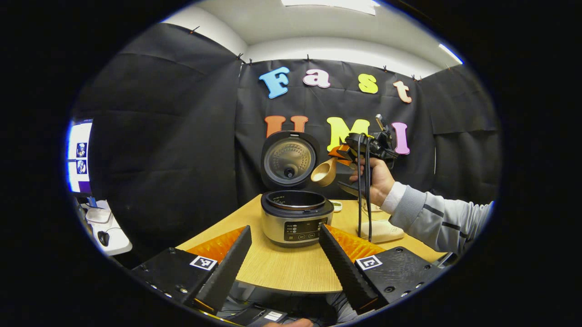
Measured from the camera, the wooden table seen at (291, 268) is 27.4 centimetres away.
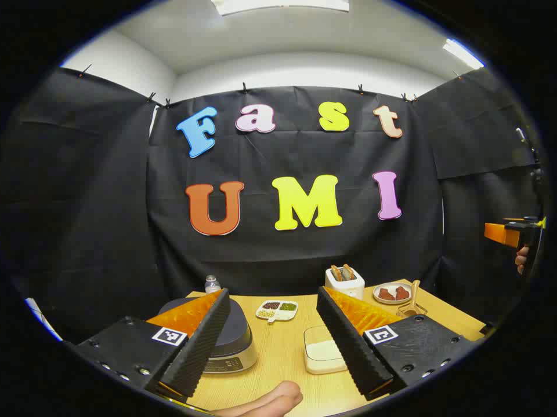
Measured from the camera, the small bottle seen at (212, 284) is 61.8 centimetres away.
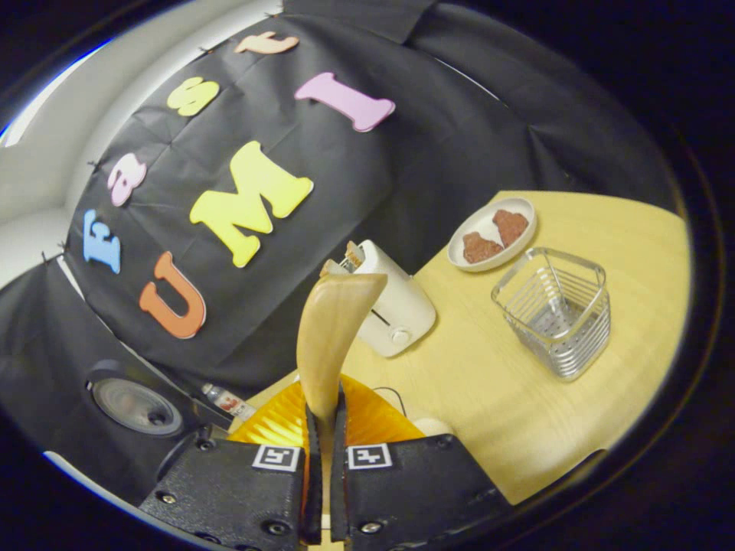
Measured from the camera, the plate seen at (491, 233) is 49.7 centimetres away.
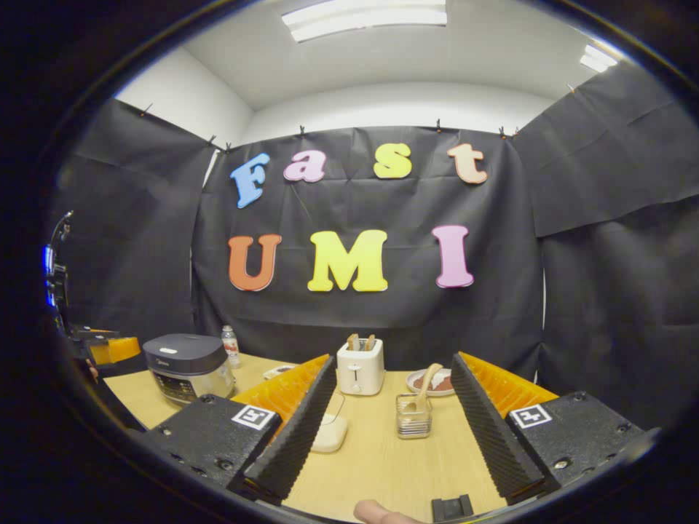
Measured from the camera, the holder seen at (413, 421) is 38.3 centimetres away.
